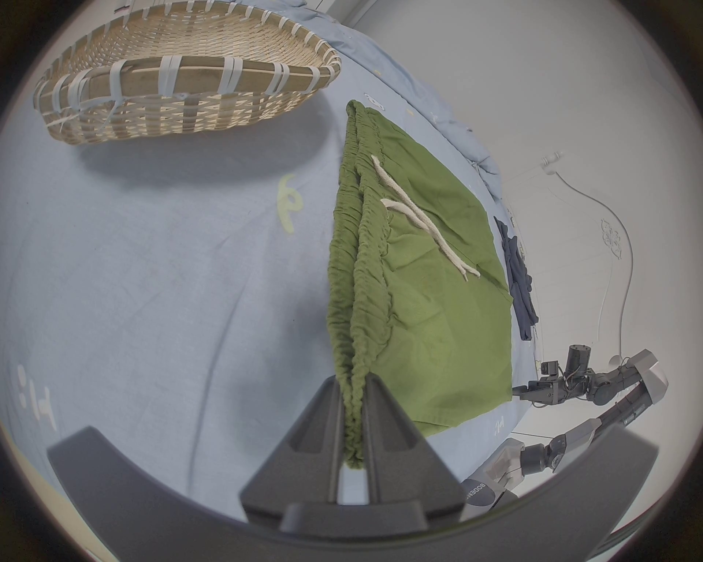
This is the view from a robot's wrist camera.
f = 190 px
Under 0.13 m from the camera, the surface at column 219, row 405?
yes
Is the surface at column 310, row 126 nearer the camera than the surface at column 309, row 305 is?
no
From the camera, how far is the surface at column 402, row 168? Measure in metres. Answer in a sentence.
It's roughly 0.186 m from the lens.
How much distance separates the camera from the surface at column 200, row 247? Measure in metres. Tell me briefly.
Somewhere near 0.091 m.
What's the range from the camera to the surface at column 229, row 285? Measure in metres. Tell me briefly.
About 0.097 m.
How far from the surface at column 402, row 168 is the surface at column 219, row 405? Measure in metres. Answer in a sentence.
It comes to 0.254 m.
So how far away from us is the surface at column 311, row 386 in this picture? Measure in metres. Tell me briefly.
0.109 m or so.
